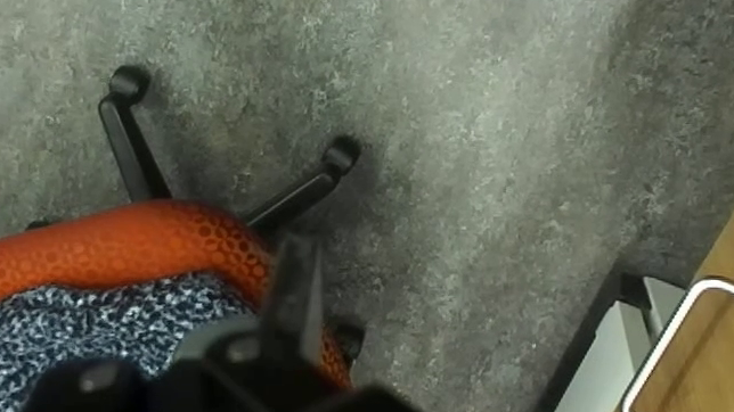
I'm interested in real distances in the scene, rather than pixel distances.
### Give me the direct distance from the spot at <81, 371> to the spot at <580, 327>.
About 52.2 in.

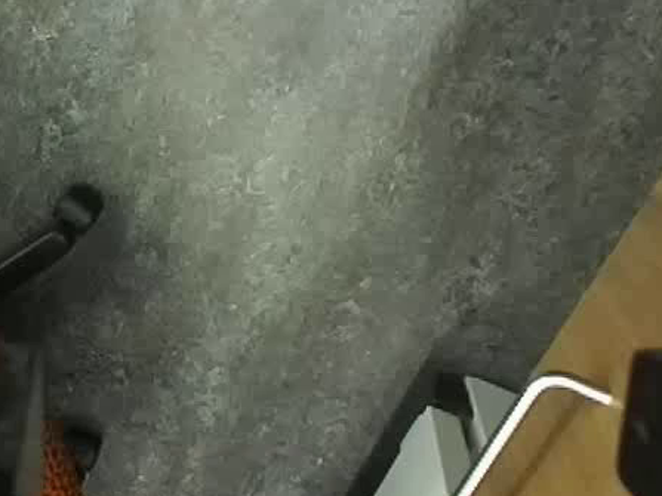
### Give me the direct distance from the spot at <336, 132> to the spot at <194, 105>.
About 6.5 in.

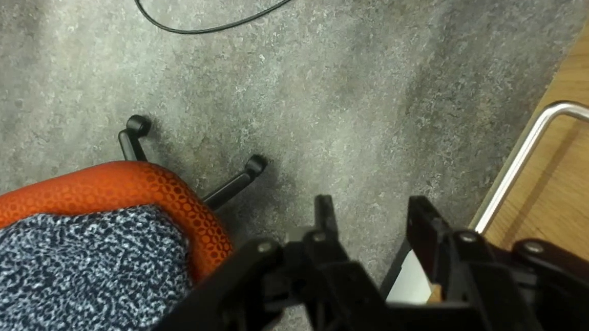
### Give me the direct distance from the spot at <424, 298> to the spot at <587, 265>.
About 27.9 in.

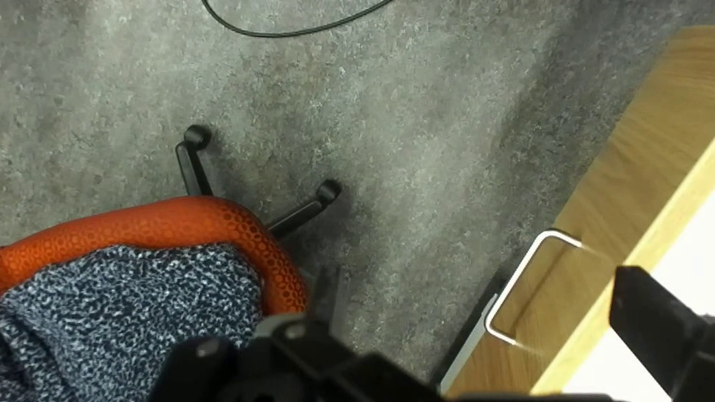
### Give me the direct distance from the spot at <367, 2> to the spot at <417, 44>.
About 5.6 in.

